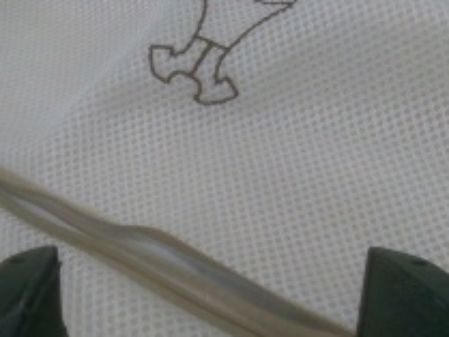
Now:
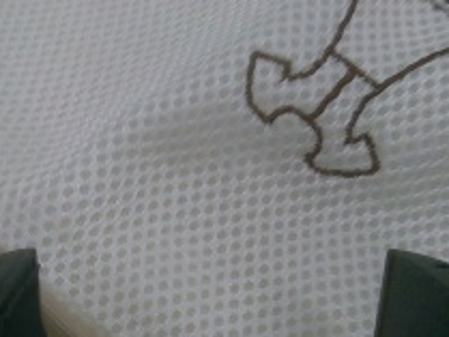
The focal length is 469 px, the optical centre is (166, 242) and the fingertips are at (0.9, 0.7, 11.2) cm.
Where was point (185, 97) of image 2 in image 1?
[116, 78]
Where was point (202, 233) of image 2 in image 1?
[141, 151]
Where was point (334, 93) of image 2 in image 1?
[201, 58]
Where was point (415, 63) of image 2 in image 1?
[245, 32]
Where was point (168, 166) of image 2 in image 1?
[114, 119]
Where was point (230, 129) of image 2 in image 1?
[146, 91]
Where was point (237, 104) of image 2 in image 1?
[146, 75]
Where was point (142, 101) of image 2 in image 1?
[92, 85]
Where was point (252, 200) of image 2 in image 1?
[167, 128]
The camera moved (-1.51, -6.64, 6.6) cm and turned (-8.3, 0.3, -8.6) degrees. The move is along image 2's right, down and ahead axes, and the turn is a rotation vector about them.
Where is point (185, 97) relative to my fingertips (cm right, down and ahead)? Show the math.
In image 1: (116, 78)
Lens distortion: small
With the camera's turn undone = (116, 78) rotated by (8.3, -0.3, 8.6) degrees = (142, -9)
Disparity in y = -9 - 97 = -106 px
Pixels from centre = -9 - 242 = -251 px
Depth = (focal length × move down - pixels from centre × move ahead) / disparity = (469 × (-6.64) - (-251) × 6.6) / (-106) = (-3114.16 - (-1656.6)) / (-106) = -1457.56 / (-106) = 13.8 cm
Right of the camera = (x - centre x) × depth / focal length = (185 - 166) × 13.8 / 469 = 0.6 cm
Down from the camera = (y - centre y) × depth / focal length = (97 - 242) × 13.8 / 469 = -4.3 cm
From the fingertips = (right, down, depth) - fingertips = (0.6, -4.3, 13.8) - (0.9, 0.7, 11.2) = (-0.3, -5.0, 2.6) cm
Between the fingers? no
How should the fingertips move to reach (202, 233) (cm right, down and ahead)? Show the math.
In image 1: (141, 151)
Lens distortion: small
With the camera's turn undone = (141, 151) rotated by (8.3, -0.3, 8.6) degrees = (157, 75)
Disparity in y = 75 - 233 = -158 px
Pixels from centre = 75 - 242 = -167 px
Depth = (focal length × move down - pixels from centre × move ahead) / disparity = (469 × (-6.64) - (-167) × 6.6) / (-158) = (-3114.16 - (-1102.2)) / (-158) = -2011.96 / (-158) = 12.7 cm
Right of the camera = (x - centre x) × depth / focal length = (202 - 166) × 12.7 / 469 = 1.0 cm
Down from the camera = (y - centre y) × depth / focal length = (233 - 242) × 12.7 / 469 = -0.2 cm
From the fingertips = (right, down, depth) - fingertips = (1.0, -0.2, 12.7) - (0.9, 0.7, 11.2) = (0.1, -0.9, 1.5) cm
Between the fingers? no
